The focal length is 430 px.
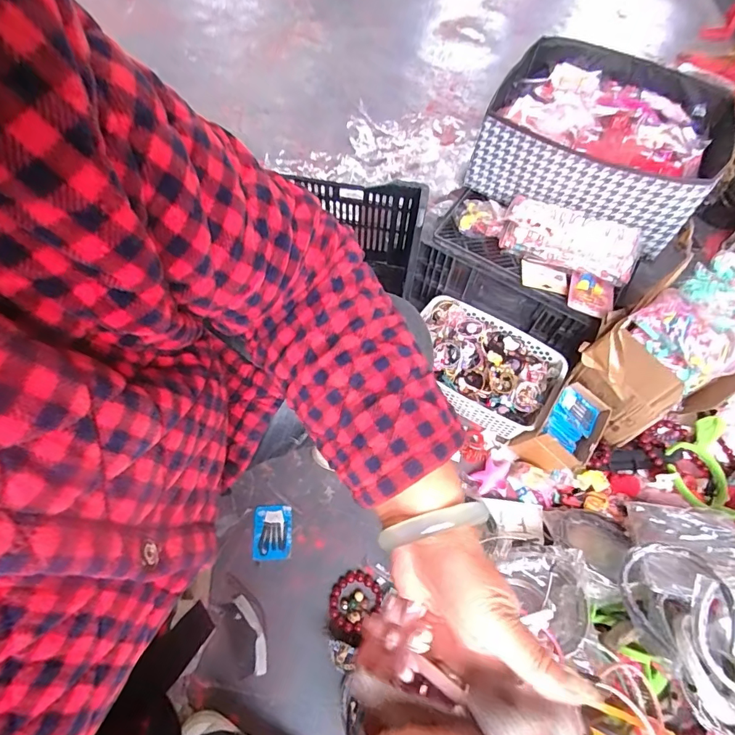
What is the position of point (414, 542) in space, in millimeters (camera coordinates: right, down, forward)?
(30, 110, 269)

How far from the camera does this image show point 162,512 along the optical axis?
244 mm

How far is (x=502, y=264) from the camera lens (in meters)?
0.848

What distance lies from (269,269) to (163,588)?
0.201 m

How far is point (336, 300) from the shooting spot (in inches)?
11.76

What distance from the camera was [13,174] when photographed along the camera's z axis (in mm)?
138

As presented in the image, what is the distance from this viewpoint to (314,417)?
0.300 metres

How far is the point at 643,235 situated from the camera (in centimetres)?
79.2

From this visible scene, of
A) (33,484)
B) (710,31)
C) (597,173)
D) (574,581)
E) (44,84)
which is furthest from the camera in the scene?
(710,31)

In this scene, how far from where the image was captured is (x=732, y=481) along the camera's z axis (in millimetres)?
804

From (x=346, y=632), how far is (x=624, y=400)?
1.940 feet

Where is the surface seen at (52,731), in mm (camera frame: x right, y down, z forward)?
(-144, 166, 195)

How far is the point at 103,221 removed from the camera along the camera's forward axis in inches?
6.31

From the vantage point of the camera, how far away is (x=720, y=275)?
0.707 metres

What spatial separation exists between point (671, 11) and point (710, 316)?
1.924 m

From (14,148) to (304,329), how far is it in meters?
0.182

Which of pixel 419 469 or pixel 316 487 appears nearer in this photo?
pixel 419 469

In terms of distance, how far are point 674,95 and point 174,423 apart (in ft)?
3.733

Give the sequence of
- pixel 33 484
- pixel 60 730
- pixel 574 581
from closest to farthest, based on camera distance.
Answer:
pixel 33 484 < pixel 60 730 < pixel 574 581

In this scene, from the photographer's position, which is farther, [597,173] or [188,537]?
[597,173]

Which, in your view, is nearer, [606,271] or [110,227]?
[110,227]

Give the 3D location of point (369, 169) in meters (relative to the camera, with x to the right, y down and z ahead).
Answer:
(0.006, -0.553, 1.197)

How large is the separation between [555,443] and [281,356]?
0.585 m
